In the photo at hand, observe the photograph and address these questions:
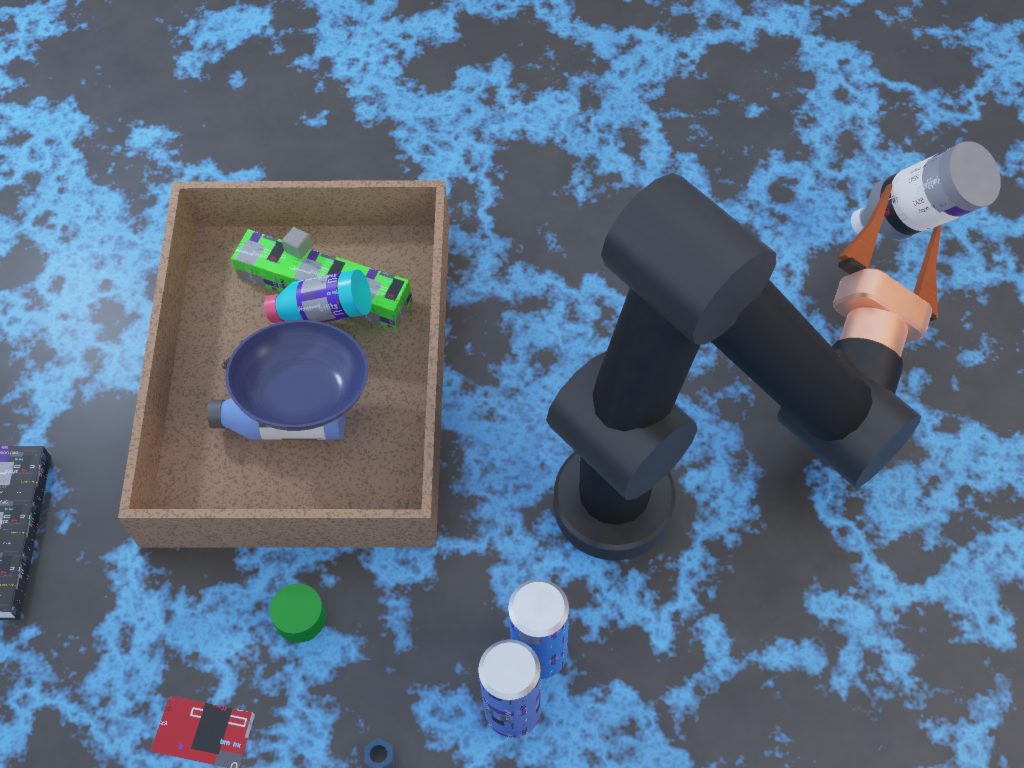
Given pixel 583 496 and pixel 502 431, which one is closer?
pixel 583 496

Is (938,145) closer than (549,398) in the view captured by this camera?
No

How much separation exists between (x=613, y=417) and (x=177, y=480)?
19.54 inches

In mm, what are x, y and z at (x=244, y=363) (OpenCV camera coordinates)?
(-271, -21, 1379)

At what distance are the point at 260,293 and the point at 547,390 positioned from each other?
1.116 feet

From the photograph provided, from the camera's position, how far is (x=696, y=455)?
1404 mm

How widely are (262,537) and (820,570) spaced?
0.551 metres

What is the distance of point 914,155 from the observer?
1.583 metres

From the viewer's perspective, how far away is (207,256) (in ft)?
5.035

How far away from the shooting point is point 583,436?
1.192 metres

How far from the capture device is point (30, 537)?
1.363 meters

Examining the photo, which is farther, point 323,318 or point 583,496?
point 323,318

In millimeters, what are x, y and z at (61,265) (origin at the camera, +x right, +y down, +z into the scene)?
(-509, -134, 1537)

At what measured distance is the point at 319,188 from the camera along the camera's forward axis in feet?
4.887

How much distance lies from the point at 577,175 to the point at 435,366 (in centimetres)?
34.0

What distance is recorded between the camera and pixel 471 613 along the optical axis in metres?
1.328

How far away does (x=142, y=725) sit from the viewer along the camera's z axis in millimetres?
1282
